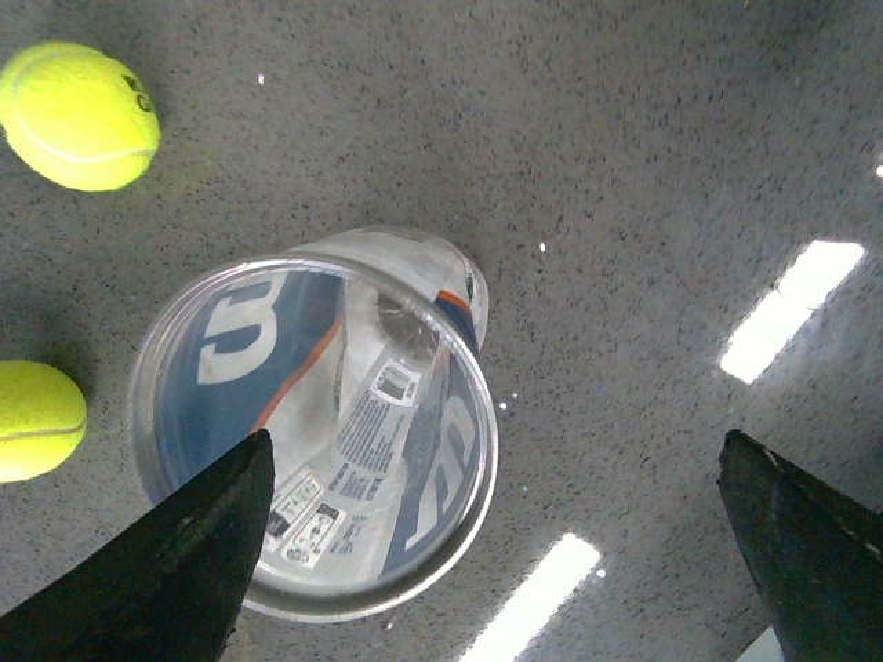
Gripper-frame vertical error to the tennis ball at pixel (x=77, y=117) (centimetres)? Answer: Up 3.2 centimetres.
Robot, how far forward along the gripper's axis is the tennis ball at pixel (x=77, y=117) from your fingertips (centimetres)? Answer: Roughly 19.1 centimetres.
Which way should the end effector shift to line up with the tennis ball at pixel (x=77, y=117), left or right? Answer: Left.
